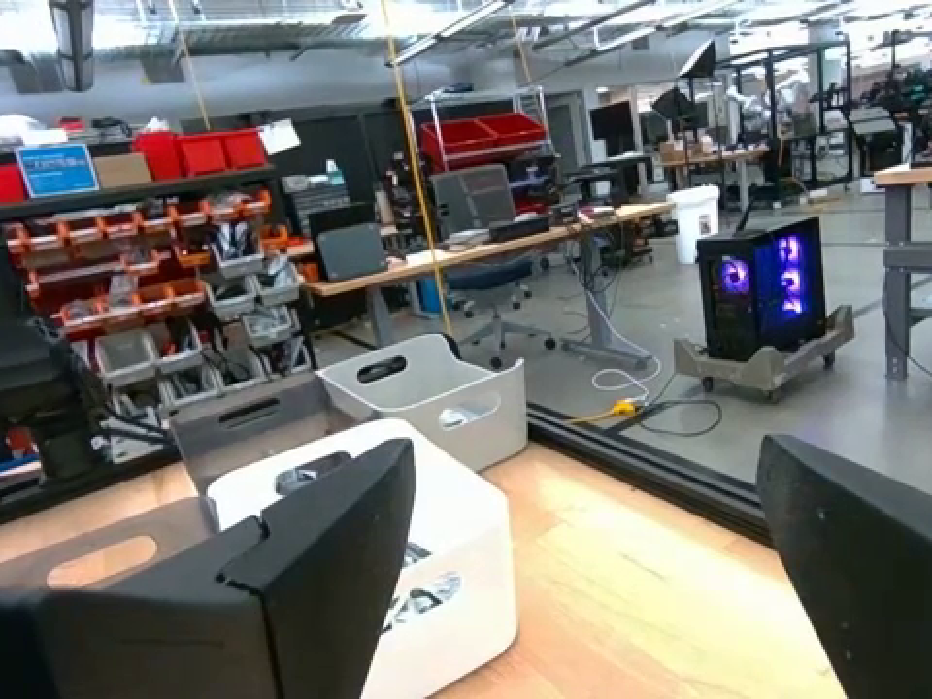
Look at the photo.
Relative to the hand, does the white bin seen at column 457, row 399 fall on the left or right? left
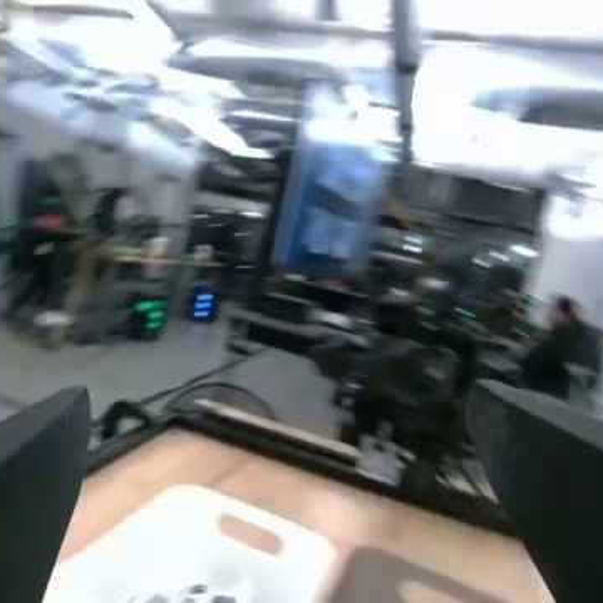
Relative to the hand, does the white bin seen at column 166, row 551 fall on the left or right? left
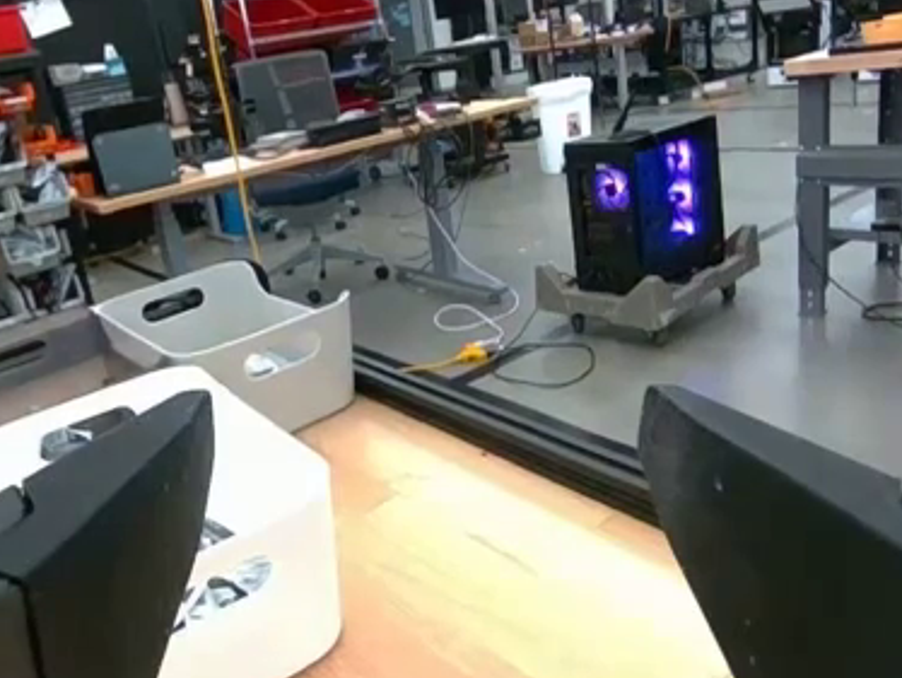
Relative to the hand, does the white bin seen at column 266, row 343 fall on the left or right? left
